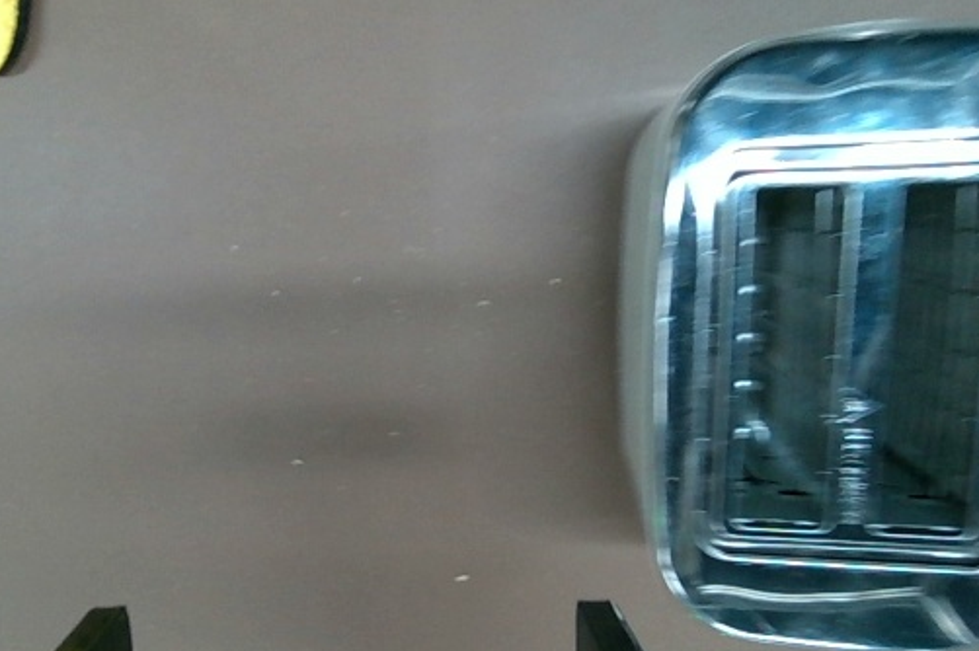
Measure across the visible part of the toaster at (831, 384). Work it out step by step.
Physical size: about 24.5 cm
Edge pixels: (831, 30), (831, 648)
Apparent size = 648 - 30 = 618 px
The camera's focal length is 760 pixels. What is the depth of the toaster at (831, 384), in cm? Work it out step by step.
Depth = focal length * physical size / apparent size = 760 * 24.5 / 618 = 30.1 cm
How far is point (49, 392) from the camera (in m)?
0.566
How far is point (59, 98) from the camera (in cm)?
52.6
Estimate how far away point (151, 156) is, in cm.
51.9
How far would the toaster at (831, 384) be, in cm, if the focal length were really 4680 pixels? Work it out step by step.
Depth = focal length * physical size / apparent size = 4680 * 24.5 / 618 = 185.5 cm
